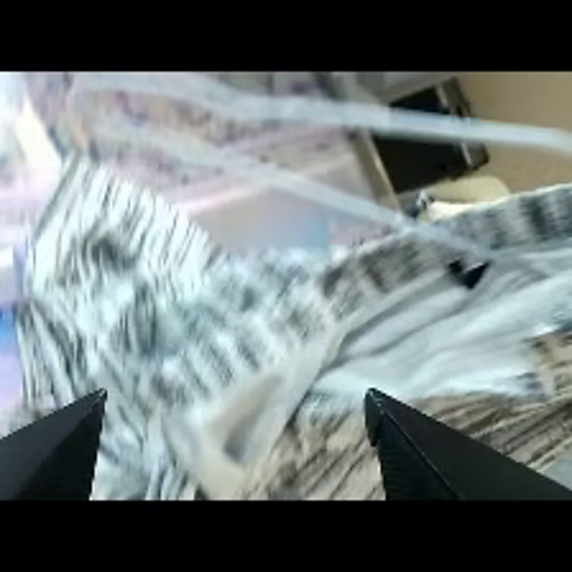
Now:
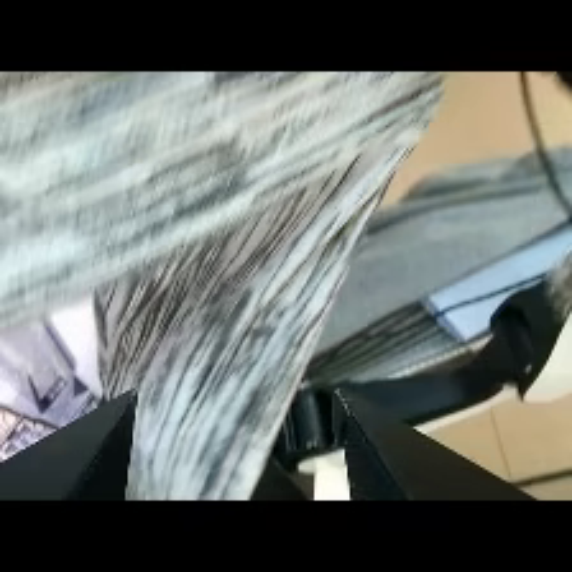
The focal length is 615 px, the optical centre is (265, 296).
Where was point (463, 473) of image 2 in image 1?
on the gripper
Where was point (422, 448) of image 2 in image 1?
on the gripper
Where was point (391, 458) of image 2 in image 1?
on the gripper
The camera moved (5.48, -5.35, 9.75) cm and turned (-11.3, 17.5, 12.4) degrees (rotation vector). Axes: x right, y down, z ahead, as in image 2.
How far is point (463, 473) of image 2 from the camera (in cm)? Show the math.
Match in image 1: it moves with the camera, so can't triangulate
Estimated depth ≈ 11.3 cm
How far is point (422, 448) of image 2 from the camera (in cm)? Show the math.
Match in image 1: it moves with the camera, so can't triangulate
Estimated depth ≈ 12.5 cm
